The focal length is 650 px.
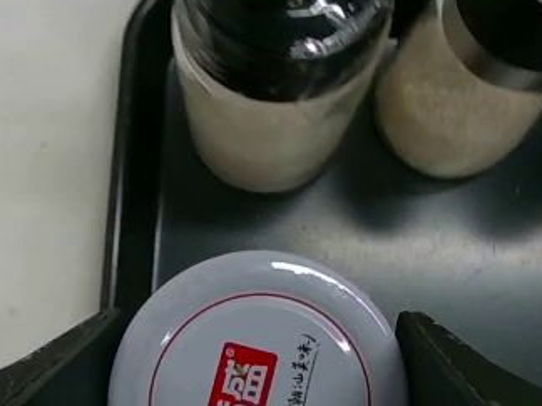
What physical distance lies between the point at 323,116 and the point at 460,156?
0.245ft

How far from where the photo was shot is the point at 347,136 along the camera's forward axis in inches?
11.06

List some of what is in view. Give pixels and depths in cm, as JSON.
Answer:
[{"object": "red logo", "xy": [256, 403], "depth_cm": 13.0}, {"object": "black-capped cream bottle", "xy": [281, 12], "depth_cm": 16.6}]

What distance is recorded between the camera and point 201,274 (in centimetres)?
13.4

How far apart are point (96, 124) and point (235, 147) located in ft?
0.26

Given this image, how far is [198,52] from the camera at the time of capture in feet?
0.60

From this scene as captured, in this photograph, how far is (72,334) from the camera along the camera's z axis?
12.5 centimetres

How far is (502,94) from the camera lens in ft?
0.69

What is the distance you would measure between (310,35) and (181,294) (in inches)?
3.00

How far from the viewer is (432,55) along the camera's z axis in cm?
22.1

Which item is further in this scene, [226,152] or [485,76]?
[226,152]

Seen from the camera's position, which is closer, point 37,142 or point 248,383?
point 248,383

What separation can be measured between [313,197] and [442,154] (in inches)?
2.16

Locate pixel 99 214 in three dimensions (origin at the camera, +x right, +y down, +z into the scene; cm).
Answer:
(-7.0, 0.5, 26.7)

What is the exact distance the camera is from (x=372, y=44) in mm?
181

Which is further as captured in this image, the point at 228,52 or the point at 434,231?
the point at 434,231

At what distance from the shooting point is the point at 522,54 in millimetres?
181

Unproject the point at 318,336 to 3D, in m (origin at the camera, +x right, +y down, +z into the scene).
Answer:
(0.010, 0.027, 0.131)
